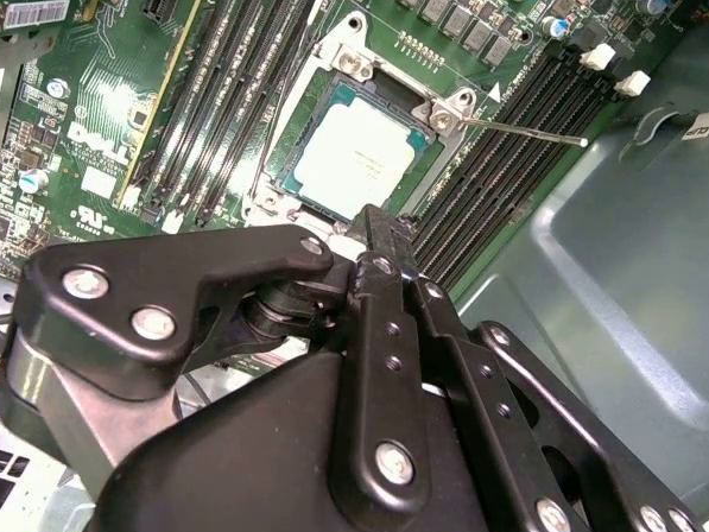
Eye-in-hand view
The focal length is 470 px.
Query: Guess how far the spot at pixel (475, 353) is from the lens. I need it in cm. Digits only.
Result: 10.0
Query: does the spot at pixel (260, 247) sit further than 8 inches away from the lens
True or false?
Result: false
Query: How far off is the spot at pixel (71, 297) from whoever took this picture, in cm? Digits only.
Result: 6.3
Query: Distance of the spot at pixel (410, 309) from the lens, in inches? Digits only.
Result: 4.9
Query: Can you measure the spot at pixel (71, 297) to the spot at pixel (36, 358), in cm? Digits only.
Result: 1.1
